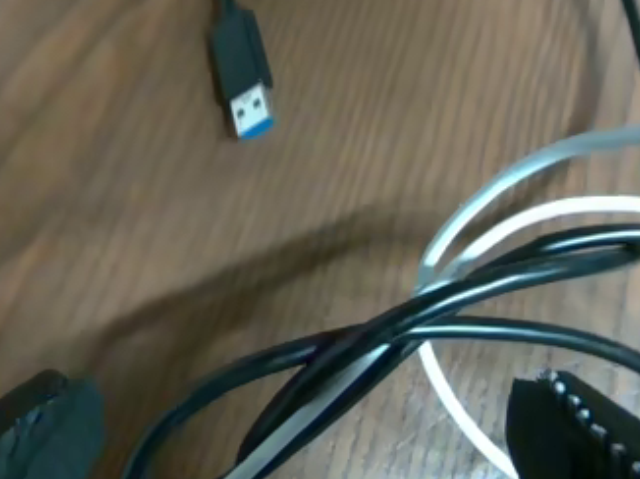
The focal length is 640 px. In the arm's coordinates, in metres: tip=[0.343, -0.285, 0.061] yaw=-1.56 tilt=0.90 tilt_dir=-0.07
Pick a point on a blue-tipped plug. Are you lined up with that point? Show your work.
Blue-tipped plug: at (242, 79)
Where the gripper would land if it went straight down: (287, 425)
Error right in the image ≈ -0.013 m
Error up in the image ≈ 0.099 m
Image right, in the arm's axes = (cos(yaw), sin(yaw)) = (cos(-1.56), sin(-1.56)) = (0.011, -1.000)
Image up, in the arm's axes = (-sin(yaw), cos(yaw)) = (1.000, 0.011)
Move = error right × image right + error up × image up = -0.013 × (0.011, -1.000) + 0.099 × (1.000, 0.011) = (0.099, 0.014) m
New position = tip + move = (0.343, -0.285) + (0.099, 0.014) = (0.442, -0.271) m
Distance to move = √(0.099² + 0.014²) = 0.100 m
Lined up (within 0.02 m)? 0.100 ≥ 0.02, so no
